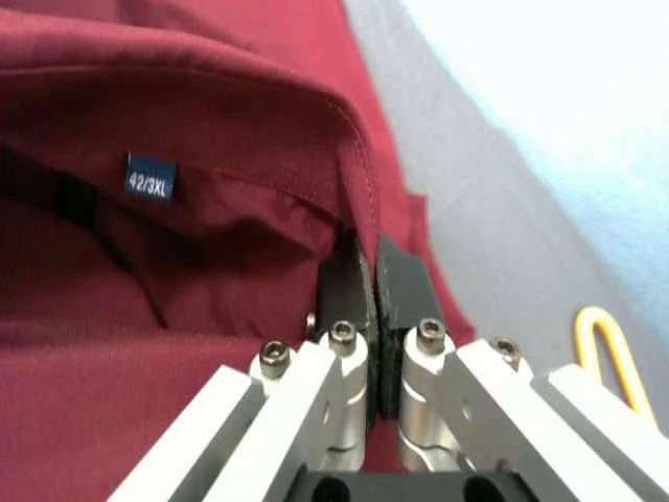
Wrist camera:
1. What's the distance between the spot at (564, 65) and the small blue size tag near (150, 181) (cm)? Answer in JSON.
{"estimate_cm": 41.0}
2. What is the distance between the camera and the small blue size tag near (150, 181) (cm)? Answer in JSON.
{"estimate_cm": 15.3}
3. Compare the depth of the spot at (476, 221) and the spot at (564, 65); which is closer to the camera? Answer in JSON.
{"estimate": "spot at (476, 221)"}
4. What's the z-distance of the spot at (240, 144) from the camera (cm)? Answer in JSON.
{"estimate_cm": 12.7}
5. Straight-line distance, the spot at (237, 249) to the spot at (476, 221) (cm)? Answer in JSON.
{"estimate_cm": 22.4}
6. Please compare the spot at (210, 22) and the spot at (381, 328) and say which is nearer to the camera. Answer in JSON.
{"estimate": "spot at (381, 328)"}
7. From this vantage point, how far off is the spot at (301, 44) (cm)? Answer in JSON.
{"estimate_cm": 25.3}
8. The spot at (210, 22) is how far from the spot at (240, 144) (cm)? Answer in JSON.
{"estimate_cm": 14.3}
